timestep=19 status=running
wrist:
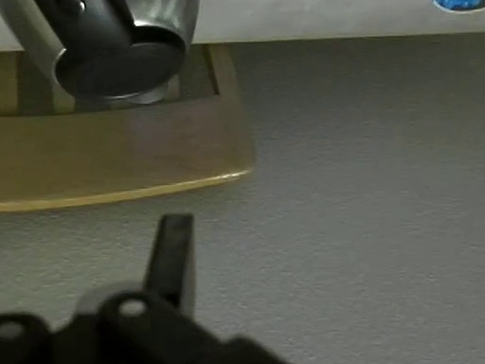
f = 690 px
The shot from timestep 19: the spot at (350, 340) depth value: 803mm
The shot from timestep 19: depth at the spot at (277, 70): 895mm
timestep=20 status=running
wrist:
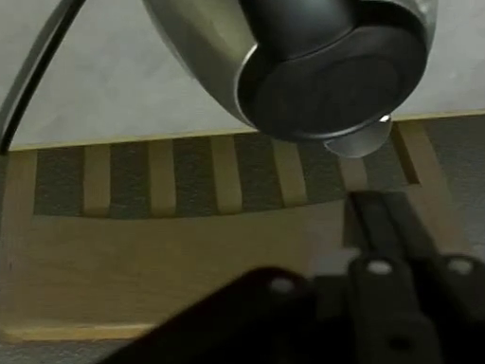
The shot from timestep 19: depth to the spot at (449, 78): 973mm
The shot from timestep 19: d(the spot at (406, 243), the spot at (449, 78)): 264mm
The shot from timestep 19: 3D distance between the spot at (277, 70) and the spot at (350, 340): 348mm
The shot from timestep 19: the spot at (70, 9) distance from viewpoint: 381mm
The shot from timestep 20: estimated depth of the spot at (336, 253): 595mm
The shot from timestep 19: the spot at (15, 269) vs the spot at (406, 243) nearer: The spot at (15, 269)
